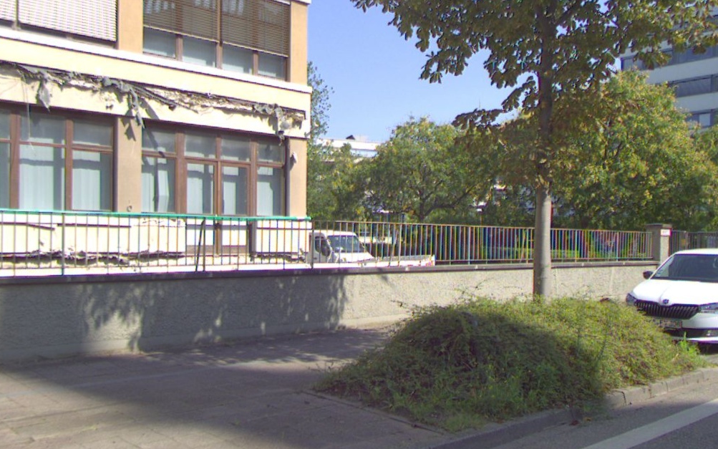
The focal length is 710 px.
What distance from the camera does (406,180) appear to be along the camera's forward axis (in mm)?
43206

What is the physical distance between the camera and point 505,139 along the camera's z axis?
826cm

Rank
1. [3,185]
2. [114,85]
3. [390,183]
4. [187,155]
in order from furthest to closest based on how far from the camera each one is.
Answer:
[390,183] → [187,155] → [114,85] → [3,185]

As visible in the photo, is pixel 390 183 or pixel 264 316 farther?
pixel 390 183

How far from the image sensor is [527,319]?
734 centimetres

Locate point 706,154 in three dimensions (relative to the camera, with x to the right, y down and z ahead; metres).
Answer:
(12.53, -2.45, 26.95)

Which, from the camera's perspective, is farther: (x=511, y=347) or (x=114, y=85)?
(x=114, y=85)

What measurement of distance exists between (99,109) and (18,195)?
293 cm

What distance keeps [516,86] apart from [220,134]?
44.5ft

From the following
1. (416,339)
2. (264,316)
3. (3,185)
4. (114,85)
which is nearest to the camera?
(416,339)

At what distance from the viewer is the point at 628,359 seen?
314 inches

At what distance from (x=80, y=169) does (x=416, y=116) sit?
77.1ft

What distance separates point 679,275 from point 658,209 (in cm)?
1673

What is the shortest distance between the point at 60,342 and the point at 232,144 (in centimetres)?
1374

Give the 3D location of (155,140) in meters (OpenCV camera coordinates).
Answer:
(-5.69, -2.25, 19.49)

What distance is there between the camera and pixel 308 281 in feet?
35.7

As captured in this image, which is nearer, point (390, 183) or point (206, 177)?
point (206, 177)

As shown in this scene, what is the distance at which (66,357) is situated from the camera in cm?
800

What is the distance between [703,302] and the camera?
34.4ft

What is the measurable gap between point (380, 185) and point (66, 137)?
24780mm

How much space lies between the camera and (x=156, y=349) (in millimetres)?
8744

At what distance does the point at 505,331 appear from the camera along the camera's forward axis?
7.06 meters

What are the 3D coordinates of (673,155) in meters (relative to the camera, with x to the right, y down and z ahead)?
(11.34, -2.41, 26.82)
